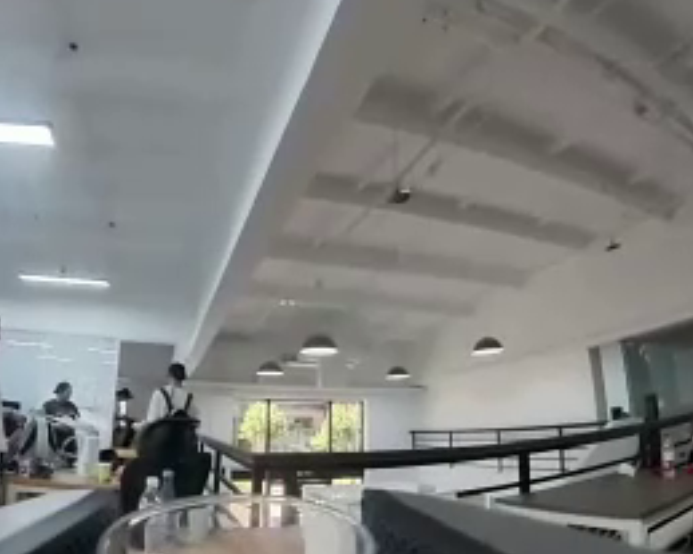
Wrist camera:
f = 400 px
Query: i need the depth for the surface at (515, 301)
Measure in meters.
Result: ~7.266 m
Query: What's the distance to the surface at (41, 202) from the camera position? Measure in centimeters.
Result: ~401.5 cm
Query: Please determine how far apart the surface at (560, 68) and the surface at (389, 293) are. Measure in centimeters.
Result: ~487.8 cm
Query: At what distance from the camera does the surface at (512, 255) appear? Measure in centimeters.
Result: ~668.3 cm
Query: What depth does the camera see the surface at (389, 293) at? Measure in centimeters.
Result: ~739.4 cm
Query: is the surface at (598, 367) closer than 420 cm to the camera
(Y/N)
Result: N
